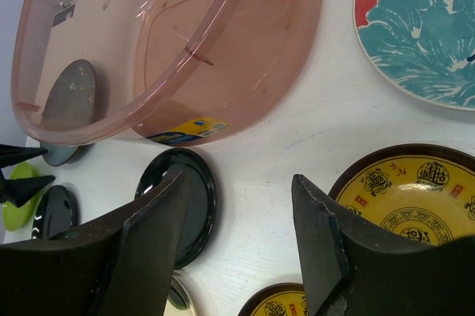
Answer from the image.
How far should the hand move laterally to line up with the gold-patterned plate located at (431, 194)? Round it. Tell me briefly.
15 cm to the right.
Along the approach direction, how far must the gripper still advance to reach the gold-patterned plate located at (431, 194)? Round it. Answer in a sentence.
It's 4 cm.
